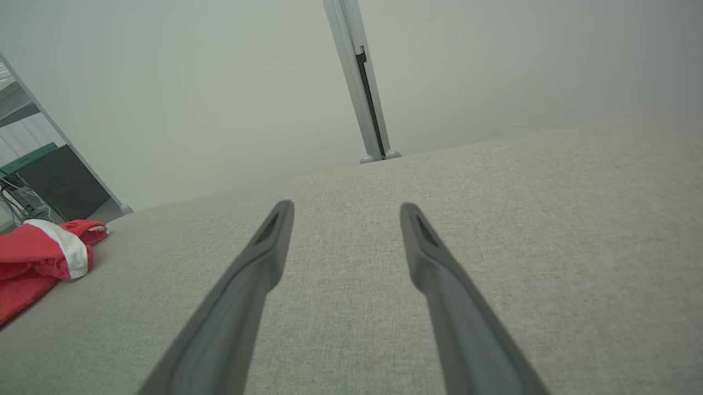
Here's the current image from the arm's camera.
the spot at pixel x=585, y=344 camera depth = 14 centimetres.
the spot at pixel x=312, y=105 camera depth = 66 centimetres.
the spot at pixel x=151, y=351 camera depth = 22 centimetres.
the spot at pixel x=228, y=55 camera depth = 62 centimetres.
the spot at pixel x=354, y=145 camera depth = 70 centimetres.
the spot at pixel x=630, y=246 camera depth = 18 centimetres.
